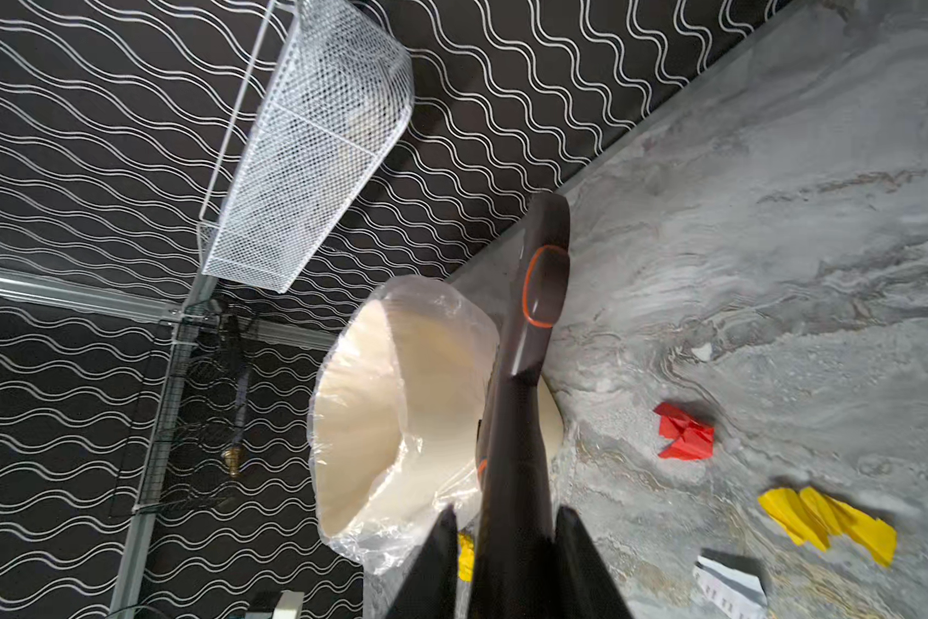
<question>how far away is the white printed scrap @ (733, 588) from the camera in this shot
A) 239 millimetres
B) 349 millimetres
C) 511 millimetres</question>
<answer>B</answer>
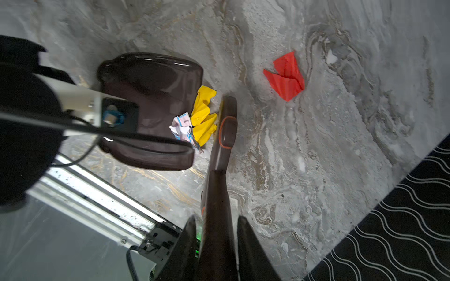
<question>how far away is the red paper scrap @ (286, 82) from the camera in this shot
A) 243 millimetres
B) 117 millimetres</question>
<answer>A</answer>
